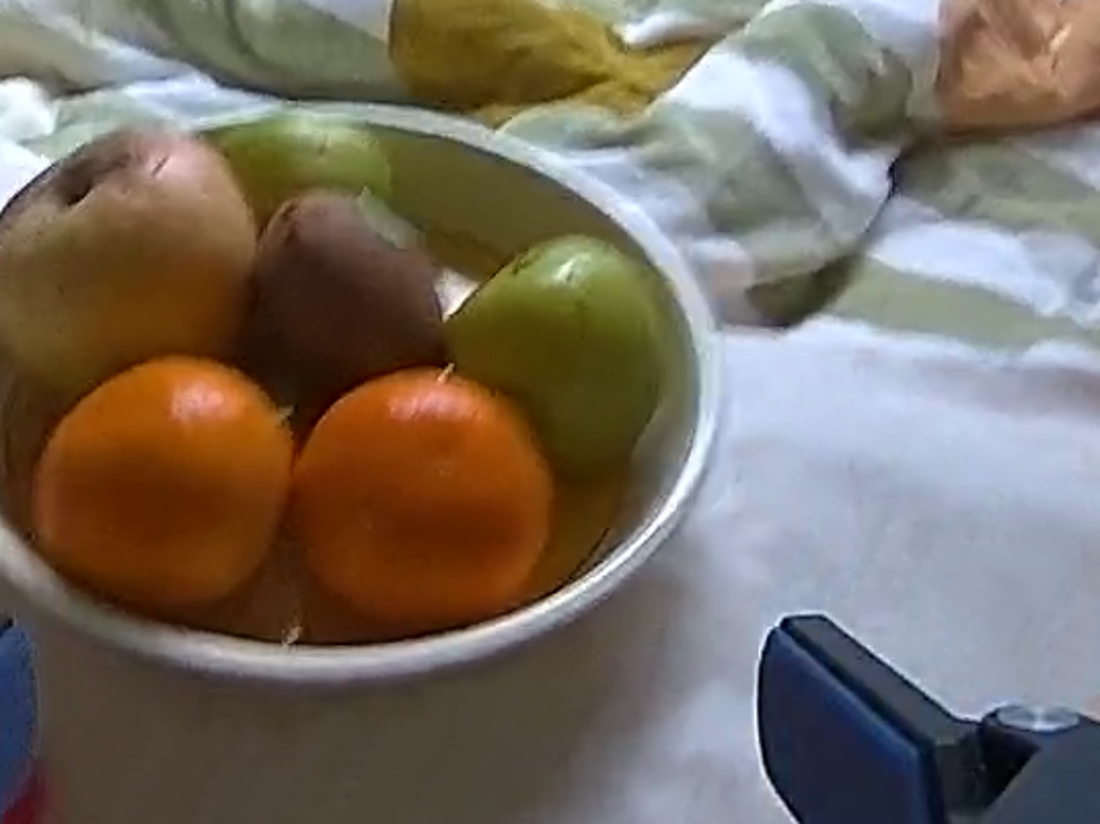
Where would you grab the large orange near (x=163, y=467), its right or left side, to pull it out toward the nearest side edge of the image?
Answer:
left
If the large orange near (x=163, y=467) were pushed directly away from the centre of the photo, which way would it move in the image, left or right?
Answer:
left
